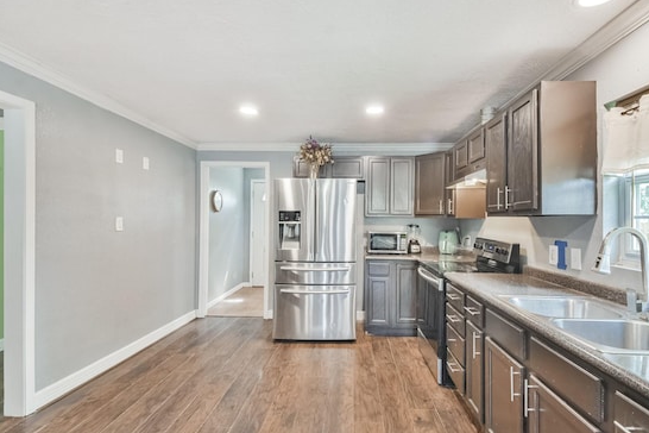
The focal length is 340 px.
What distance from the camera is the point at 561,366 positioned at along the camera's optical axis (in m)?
1.24

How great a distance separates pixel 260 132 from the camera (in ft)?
13.4

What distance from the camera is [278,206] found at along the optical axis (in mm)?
3908

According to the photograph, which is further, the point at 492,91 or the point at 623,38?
the point at 492,91

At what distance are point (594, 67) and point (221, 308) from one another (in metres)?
5.03

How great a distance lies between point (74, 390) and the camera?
8.87 ft

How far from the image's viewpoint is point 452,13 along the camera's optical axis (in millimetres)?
1679

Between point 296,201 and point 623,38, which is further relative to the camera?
point 296,201

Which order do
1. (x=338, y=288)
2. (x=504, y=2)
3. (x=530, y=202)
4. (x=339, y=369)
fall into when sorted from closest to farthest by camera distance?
(x=504, y=2), (x=530, y=202), (x=339, y=369), (x=338, y=288)

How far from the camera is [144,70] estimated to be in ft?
8.03

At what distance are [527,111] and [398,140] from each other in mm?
2378

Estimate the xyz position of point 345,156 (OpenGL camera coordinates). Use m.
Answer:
(0.28, 0.78, -4.42)

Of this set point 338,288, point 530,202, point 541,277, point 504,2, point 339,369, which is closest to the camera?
point 504,2

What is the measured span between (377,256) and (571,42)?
8.98 ft

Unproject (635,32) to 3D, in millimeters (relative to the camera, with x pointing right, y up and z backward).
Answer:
(1559, 920, -1659)

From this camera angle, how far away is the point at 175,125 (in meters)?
3.84

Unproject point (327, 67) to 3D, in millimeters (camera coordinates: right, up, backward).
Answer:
(24, 998, -2297)

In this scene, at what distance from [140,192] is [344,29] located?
2740mm

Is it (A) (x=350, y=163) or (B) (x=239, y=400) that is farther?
(A) (x=350, y=163)

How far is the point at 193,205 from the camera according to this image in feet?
15.4

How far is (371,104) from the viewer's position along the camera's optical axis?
3.00 metres

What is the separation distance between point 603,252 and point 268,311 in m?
3.98

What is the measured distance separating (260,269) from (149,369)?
3.73 m
